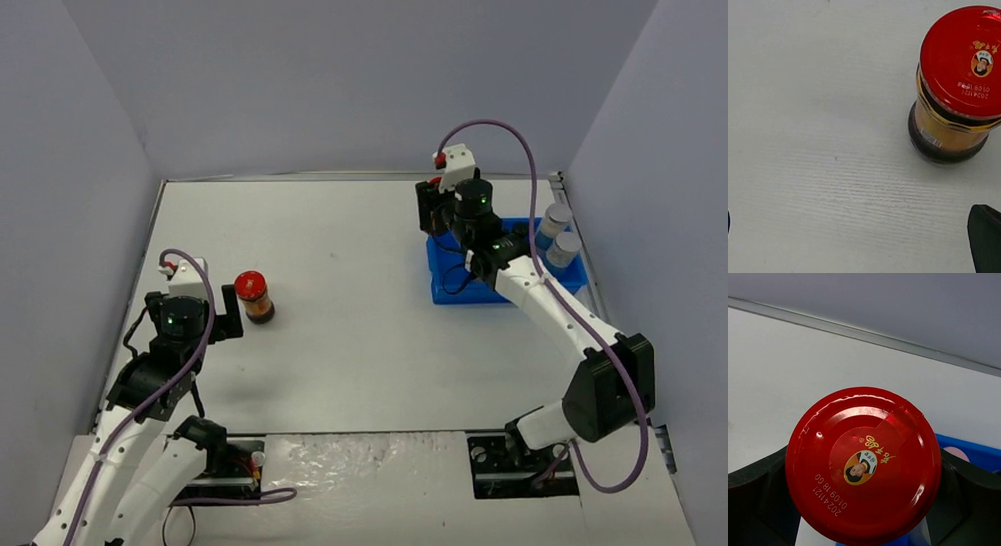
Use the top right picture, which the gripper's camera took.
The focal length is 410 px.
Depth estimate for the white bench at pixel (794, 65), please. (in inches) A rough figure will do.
about 15 in
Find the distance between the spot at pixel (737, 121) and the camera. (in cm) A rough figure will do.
about 36 cm
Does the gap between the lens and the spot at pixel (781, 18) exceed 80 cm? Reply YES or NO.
NO
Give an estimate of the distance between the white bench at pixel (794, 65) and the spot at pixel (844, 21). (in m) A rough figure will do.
about 0.06 m
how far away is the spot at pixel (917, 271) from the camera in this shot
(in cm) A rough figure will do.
about 32 cm
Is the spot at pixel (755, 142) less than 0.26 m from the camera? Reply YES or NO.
NO
